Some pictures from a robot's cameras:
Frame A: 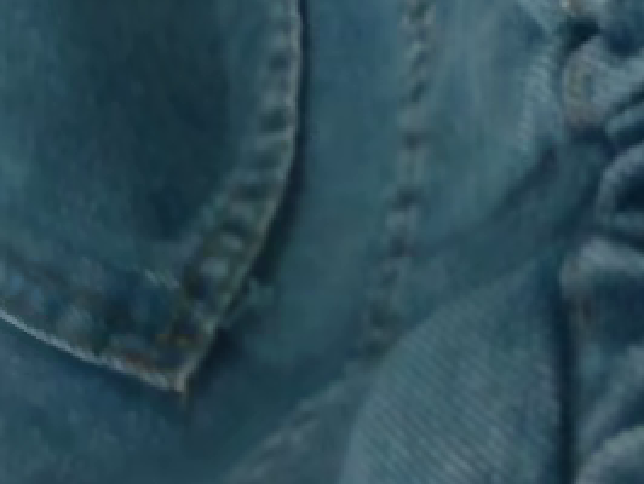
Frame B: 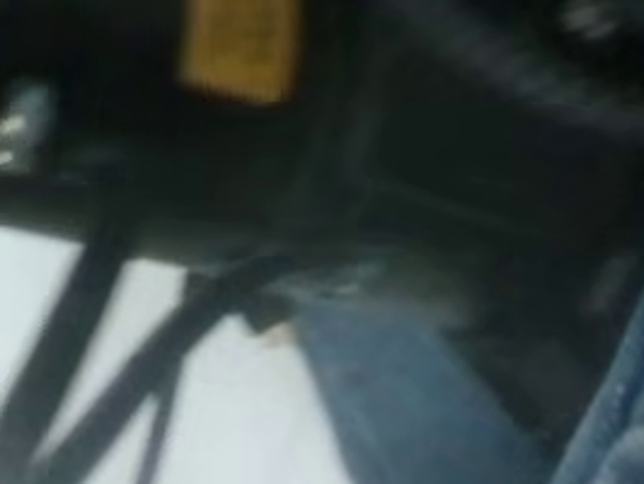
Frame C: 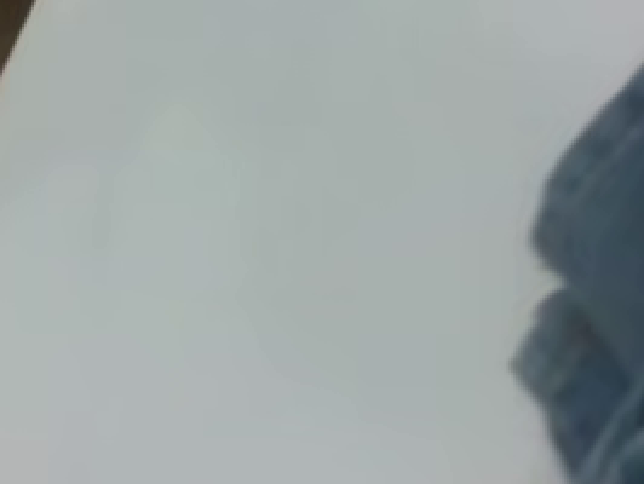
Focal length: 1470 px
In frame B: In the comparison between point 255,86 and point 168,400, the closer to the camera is point 255,86.
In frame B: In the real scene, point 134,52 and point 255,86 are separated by 2 cm, point to point.
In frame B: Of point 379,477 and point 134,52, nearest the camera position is point 134,52.
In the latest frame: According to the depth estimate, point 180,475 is 49 cm from the camera.
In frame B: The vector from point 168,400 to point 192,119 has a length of 30 cm.
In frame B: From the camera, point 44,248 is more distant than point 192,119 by 38 cm.
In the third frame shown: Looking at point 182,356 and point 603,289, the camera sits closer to point 603,289.
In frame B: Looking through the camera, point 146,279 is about 52 cm away.
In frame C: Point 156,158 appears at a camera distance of 56 cm.
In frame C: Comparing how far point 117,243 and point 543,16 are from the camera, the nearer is point 543,16.
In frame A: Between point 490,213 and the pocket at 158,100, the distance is 7 cm.
